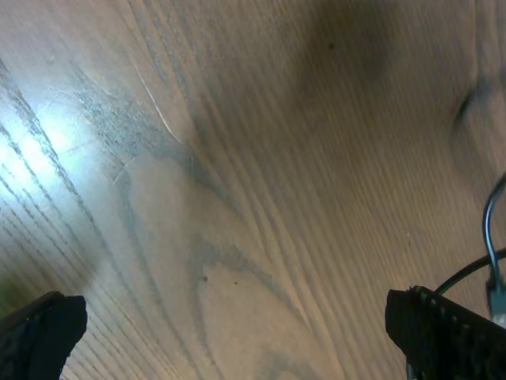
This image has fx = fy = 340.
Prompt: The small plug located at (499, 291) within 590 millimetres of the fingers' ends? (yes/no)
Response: yes

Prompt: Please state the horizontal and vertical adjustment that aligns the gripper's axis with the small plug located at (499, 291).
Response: 220 millimetres to the right; 127 millimetres down

